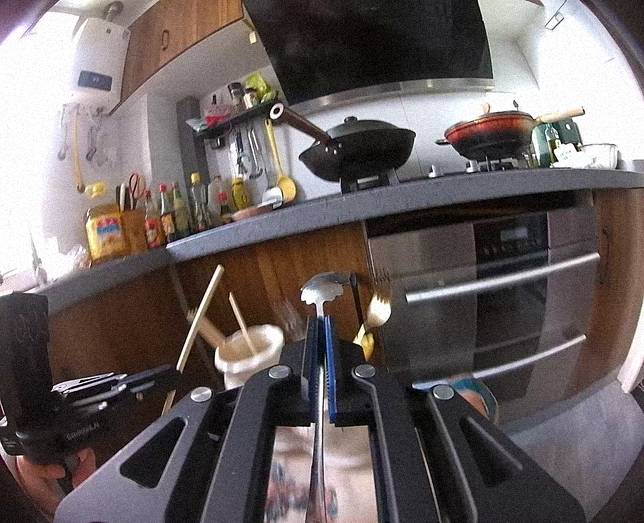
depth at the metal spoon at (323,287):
14.0 cm
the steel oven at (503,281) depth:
35.3 cm
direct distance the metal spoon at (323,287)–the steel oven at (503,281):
39.1 cm
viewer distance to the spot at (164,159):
88.6 cm
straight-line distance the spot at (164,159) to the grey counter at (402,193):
103.9 cm
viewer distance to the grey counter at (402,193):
37.6 cm
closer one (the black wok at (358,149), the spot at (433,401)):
the spot at (433,401)
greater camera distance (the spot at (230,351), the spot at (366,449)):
the spot at (230,351)
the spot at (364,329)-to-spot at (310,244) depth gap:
22.2 cm
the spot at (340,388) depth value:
7.5 cm
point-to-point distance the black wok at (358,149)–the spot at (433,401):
60.5 cm
